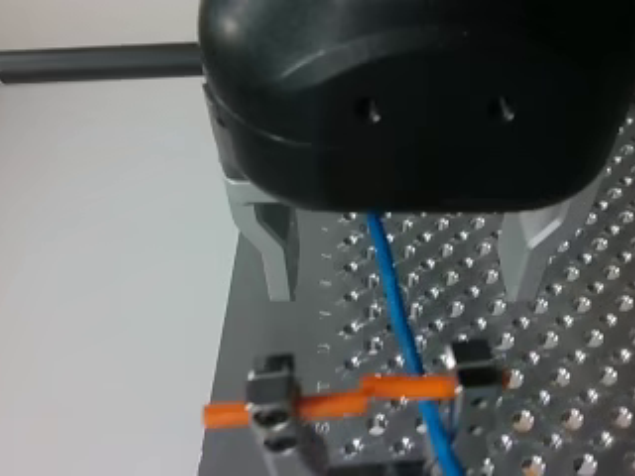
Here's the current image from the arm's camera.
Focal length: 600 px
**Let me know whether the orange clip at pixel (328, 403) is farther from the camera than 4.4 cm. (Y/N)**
Y.

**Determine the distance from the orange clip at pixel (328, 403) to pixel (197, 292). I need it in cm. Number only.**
27.2

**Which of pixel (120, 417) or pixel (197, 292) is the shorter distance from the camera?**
pixel (120, 417)

